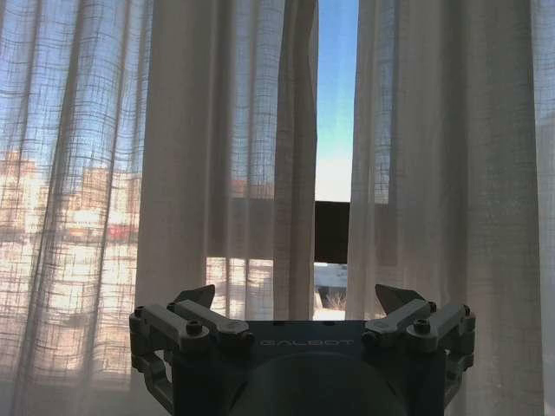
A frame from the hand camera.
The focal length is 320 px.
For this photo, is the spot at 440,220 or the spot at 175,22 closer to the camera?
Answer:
spot at 440,220
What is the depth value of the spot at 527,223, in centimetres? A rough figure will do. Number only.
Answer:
135
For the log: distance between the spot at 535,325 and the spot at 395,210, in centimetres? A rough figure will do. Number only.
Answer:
73
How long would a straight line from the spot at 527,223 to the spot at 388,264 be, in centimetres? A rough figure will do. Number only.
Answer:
61
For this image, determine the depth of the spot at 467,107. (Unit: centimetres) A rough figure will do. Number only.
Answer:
143
